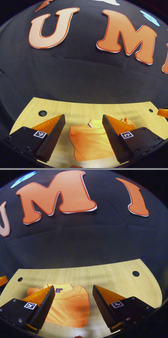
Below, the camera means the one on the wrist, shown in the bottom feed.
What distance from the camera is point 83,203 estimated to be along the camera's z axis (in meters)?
0.255

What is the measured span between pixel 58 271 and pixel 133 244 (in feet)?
1.842

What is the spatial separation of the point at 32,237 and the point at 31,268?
0.353m

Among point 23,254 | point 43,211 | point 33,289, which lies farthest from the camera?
point 23,254

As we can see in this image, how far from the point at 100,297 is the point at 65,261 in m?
0.417

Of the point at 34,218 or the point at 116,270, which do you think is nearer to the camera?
the point at 34,218

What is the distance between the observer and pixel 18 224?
277mm

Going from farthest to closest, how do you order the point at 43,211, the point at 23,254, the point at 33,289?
the point at 23,254
the point at 33,289
the point at 43,211

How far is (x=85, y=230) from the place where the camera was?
1.150ft

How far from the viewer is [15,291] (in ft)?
1.016

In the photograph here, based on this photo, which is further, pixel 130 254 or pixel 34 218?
pixel 130 254

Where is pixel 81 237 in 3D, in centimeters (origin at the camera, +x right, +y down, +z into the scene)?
(-0.8, -9.5, 37.4)

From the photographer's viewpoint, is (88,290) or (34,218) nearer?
(34,218)

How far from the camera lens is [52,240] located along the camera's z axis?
0.376 metres

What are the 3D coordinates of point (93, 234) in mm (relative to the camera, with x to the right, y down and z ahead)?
(52, -108, 367)

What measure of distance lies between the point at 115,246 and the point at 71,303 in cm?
42.0

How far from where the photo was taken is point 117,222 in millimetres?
321

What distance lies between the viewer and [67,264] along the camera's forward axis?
0.508m

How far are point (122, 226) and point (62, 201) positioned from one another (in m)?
0.318

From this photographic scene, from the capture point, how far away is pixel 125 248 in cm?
43.1

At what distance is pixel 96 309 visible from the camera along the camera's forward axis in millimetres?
255

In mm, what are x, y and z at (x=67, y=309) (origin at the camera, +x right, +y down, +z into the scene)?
(-64, 296, 253)

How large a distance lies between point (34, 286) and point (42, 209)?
0.528m
